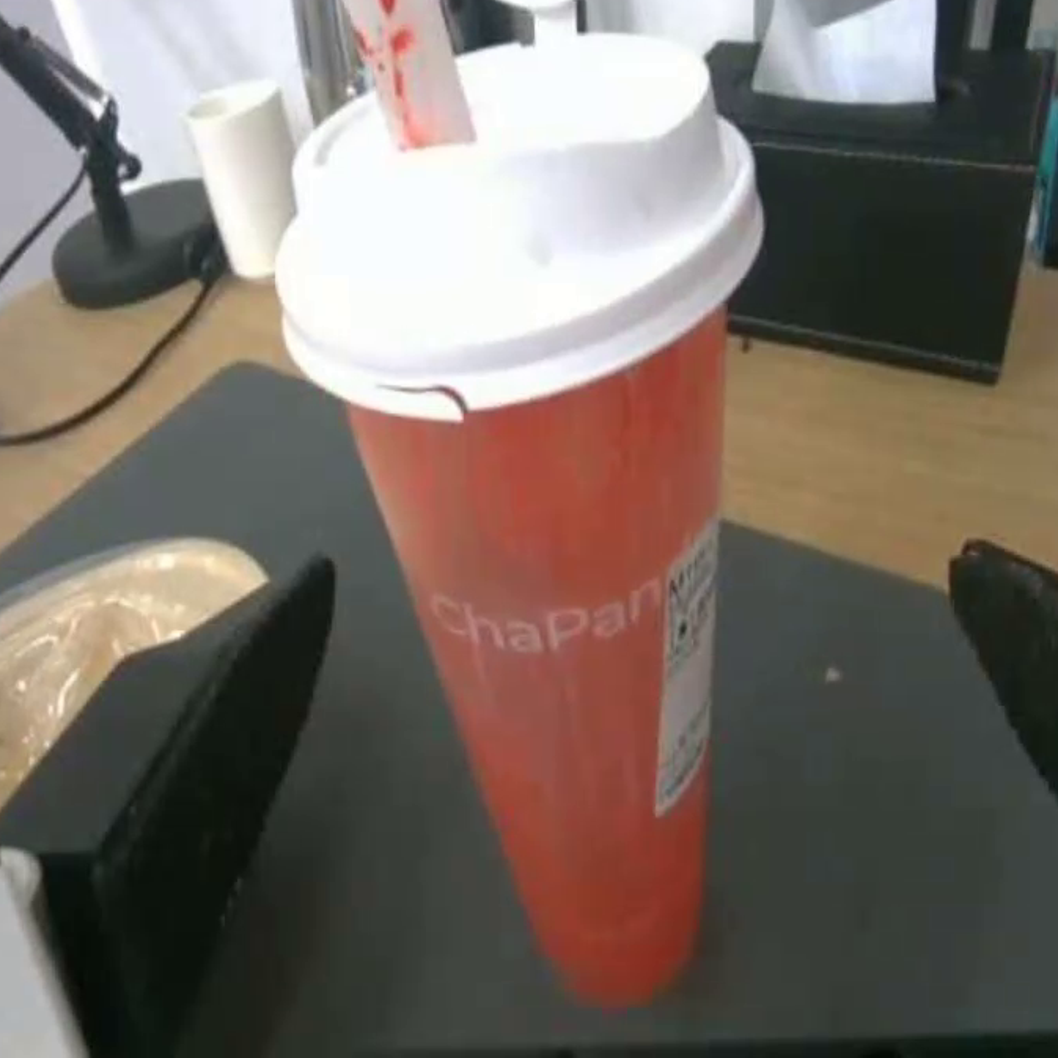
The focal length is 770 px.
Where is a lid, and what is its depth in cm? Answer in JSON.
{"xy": [522, 258], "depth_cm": 10.7}
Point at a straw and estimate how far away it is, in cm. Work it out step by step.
Position in the image: (398, 38)
Opposite edges: (360, 44), (443, 20)
Span in pixels = √((443 - 360)² + (44 - 20)²) = 86 px
True span ≈ 1.1 cm
Distance from the camera = focal length × true span / span in pixels = 770 × 1.1 / 86 = 9.8 cm
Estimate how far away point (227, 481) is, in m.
0.42
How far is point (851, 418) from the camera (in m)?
0.40
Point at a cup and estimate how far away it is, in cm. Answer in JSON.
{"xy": [563, 587], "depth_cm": 13.6}
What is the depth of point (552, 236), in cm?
10.8
